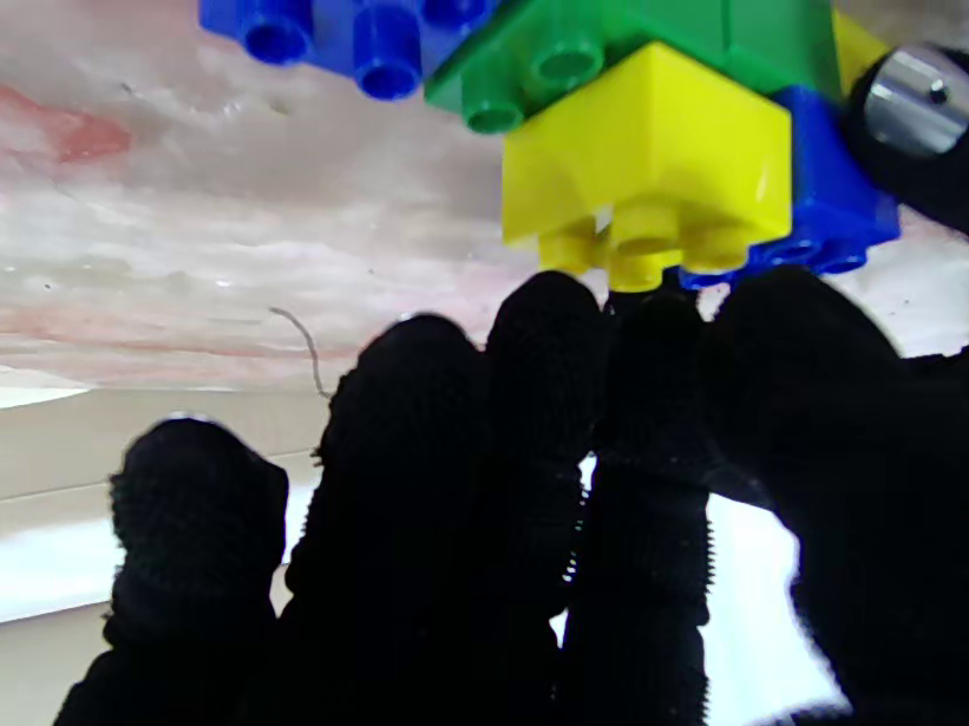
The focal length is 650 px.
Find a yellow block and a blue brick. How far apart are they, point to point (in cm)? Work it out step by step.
Yellow block: at (645, 167), depth ≈ 8.3 cm
Blue brick: at (382, 43), depth ≈ 8.2 cm
Difference in the image plane ≈ 3.7 cm
Depth difference = 8.3 - 8.2 = 0.1 cm
Straight-line distance = sqrt(difference in the image plane^2 + depth difference^2) = sqrt(3.7^2 + 0.1^2) = 3.7 cm
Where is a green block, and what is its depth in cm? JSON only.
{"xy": [550, 43], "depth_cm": 8.1}
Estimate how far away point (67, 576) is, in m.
0.421
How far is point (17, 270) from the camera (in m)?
0.216
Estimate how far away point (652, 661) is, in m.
0.107
